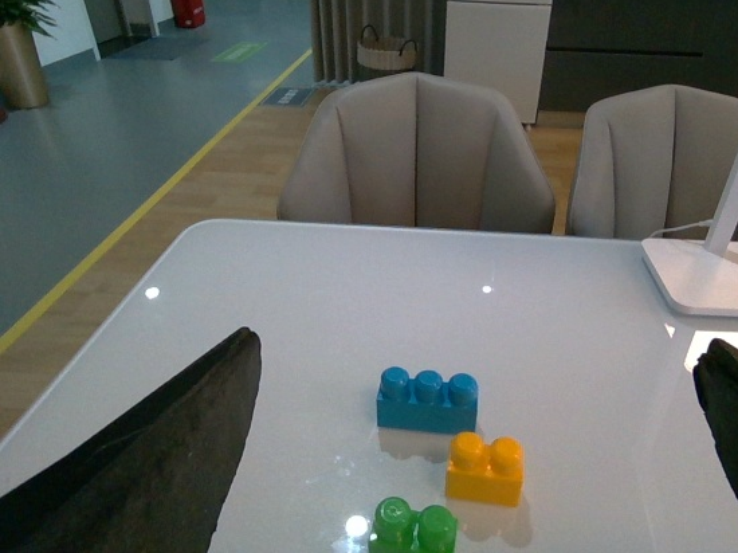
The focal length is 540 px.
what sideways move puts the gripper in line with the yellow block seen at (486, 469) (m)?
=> Right: 0.039 m.
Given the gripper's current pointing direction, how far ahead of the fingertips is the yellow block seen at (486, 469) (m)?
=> 0.205 m.
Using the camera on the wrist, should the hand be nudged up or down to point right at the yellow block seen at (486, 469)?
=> Down.
